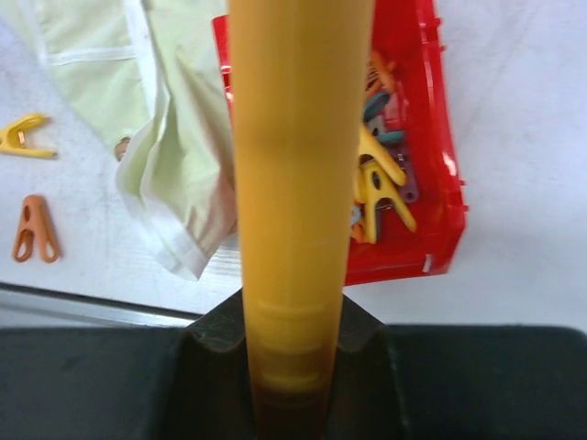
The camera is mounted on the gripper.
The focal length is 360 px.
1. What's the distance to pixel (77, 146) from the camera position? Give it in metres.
It's about 0.299 meters away.
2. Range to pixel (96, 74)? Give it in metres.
The depth is 0.277 meters.
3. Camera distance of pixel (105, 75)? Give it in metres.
Pixel (105, 75) sits about 0.280 meters away.
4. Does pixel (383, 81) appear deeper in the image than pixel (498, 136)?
no
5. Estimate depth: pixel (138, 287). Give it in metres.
0.308 meters or so.
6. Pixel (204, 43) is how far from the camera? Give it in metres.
About 0.277 meters from the camera.
